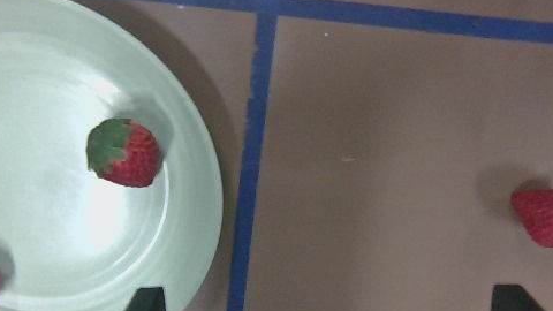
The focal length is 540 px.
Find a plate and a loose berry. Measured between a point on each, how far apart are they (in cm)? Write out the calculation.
Plate: pixel (15, 78), depth: about 25.5 cm
Loose berry: pixel (552, 215), depth: about 26.8 cm
Difference in the image plane: about 27.0 cm
Depth difference = 26.8 - 25.5 = 1.3 cm
Distance = sqrt(difference in the image plane^2 + depth difference^2) = sqrt(27.0^2 + 1.3^2) = 27.0 cm
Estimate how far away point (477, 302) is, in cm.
31.1
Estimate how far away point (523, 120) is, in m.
0.28
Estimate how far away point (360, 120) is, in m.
0.27
